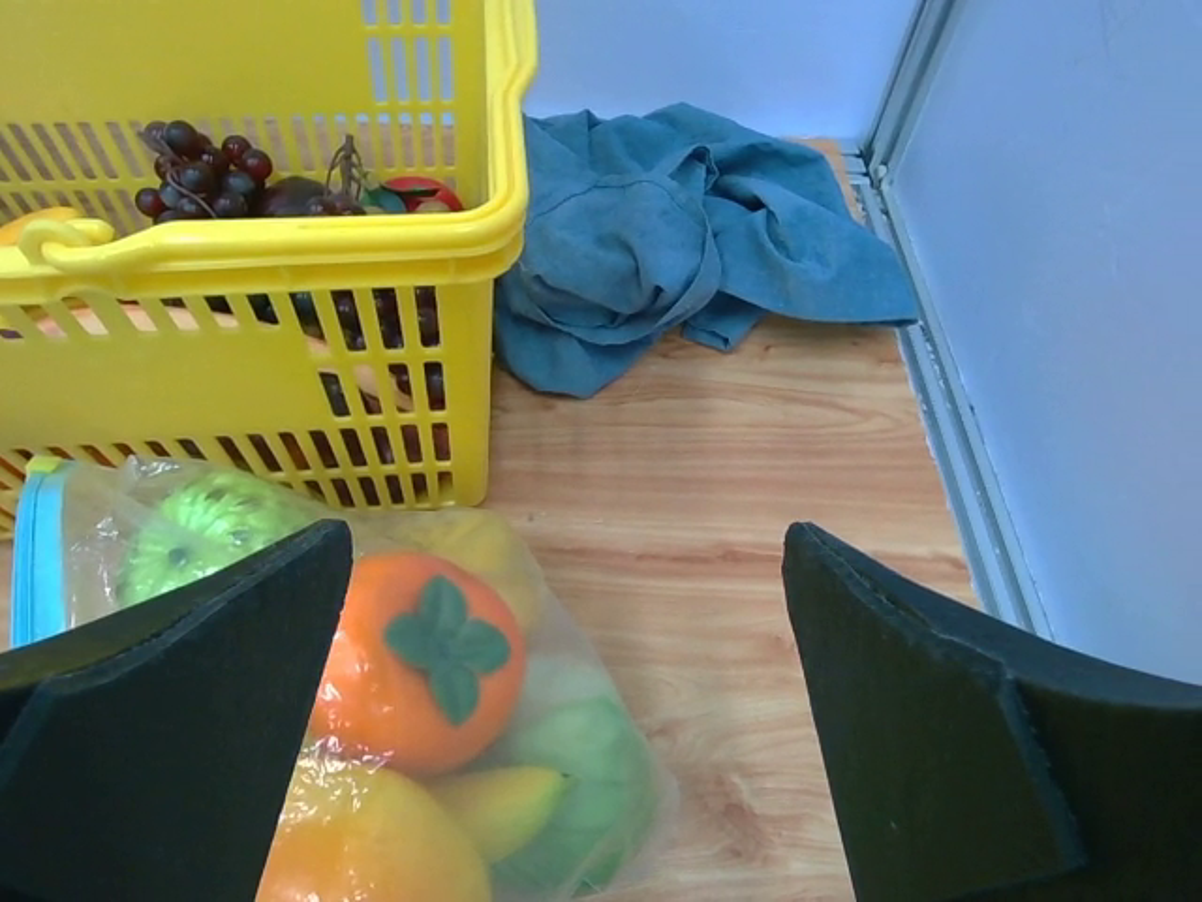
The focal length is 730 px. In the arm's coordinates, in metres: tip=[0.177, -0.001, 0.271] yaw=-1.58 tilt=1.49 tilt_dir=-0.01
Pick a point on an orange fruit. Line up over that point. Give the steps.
Orange fruit: at (423, 658)
Where the gripper would land: (561, 746)
Gap right in the picture ≈ -0.048 m
Gap up in the picture ≈ 0.017 m
Picture right, in the arm's axes = (cos(yaw), sin(yaw)) = (cos(-1.58), sin(-1.58)) = (-0.009, -1.000)
Picture up, in the arm's axes = (-sin(yaw), cos(yaw)) = (1.000, -0.009)
Move = gap right × picture right + gap up × picture up = -0.048 × (-0.009, -1.000) + 0.017 × (1.000, -0.009) = (0.017, 0.048) m
Target = tip + move = (0.177, -0.001) + (0.017, 0.048) = (0.194, 0.047) m
Length of the move = √(0.017² + 0.048²) = 0.051 m
Lined up before the move (within 0.02 m)? 0.051 ≥ 0.02, so no
